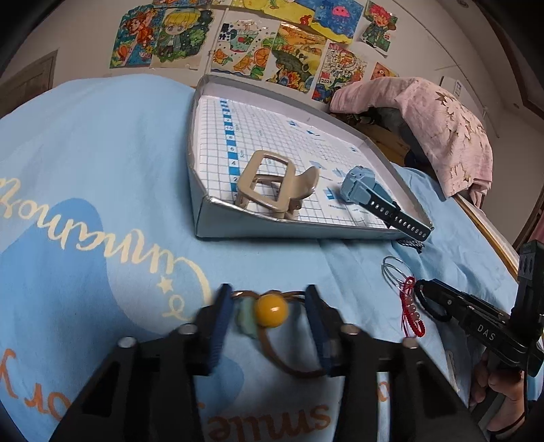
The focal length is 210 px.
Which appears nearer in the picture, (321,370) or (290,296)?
(321,370)

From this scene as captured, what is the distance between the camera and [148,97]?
0.522ft

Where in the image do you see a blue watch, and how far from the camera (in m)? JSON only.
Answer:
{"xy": [371, 194], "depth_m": 0.189}

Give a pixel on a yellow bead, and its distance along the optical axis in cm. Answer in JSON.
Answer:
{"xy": [271, 310], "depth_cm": 10.1}

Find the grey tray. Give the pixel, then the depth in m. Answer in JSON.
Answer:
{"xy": [289, 235], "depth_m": 0.151}

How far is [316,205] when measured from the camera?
0.649 ft

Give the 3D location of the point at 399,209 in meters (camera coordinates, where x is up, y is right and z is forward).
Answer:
(0.027, 0.128, 0.175)

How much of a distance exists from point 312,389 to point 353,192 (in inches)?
7.23

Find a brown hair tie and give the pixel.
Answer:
[289, 360]

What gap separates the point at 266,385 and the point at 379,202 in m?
0.184

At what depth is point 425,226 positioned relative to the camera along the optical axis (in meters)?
0.172

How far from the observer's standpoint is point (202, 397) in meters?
0.071

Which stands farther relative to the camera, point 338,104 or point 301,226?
point 338,104

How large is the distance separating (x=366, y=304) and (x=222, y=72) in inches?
42.91

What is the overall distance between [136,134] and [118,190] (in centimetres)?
6.2

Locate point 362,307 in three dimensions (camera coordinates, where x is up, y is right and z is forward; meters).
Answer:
(-0.052, 0.070, 0.138)

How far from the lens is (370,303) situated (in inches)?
5.65

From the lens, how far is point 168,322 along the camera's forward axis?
86mm

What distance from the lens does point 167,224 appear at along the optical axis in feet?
0.405

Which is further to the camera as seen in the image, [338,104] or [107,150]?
[338,104]

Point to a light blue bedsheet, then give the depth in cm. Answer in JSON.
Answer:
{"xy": [102, 170], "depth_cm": 10.6}

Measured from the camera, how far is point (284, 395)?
0.266 feet
